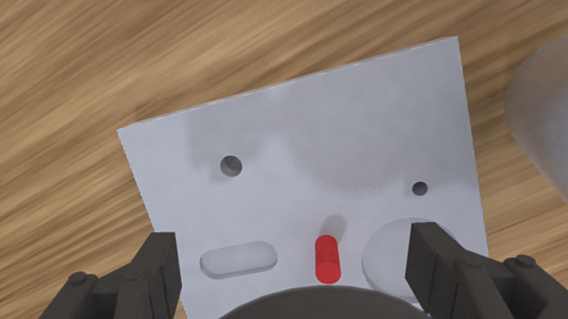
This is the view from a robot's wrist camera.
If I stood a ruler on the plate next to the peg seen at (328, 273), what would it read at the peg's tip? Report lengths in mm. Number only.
25
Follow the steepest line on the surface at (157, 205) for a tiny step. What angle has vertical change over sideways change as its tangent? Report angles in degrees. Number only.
0
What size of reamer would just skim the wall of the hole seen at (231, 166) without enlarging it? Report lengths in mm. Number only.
11
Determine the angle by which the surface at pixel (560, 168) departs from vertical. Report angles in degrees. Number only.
9
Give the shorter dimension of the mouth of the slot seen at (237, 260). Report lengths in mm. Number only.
17
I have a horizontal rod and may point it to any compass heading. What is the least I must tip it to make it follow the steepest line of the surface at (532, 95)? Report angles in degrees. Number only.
77
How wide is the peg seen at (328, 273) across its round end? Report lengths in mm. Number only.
11
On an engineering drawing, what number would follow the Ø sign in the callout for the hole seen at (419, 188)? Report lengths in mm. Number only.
7
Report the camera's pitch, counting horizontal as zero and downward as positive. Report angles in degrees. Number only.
74
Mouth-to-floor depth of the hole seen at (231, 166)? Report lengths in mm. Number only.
10
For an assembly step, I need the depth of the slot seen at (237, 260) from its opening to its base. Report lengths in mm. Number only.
3
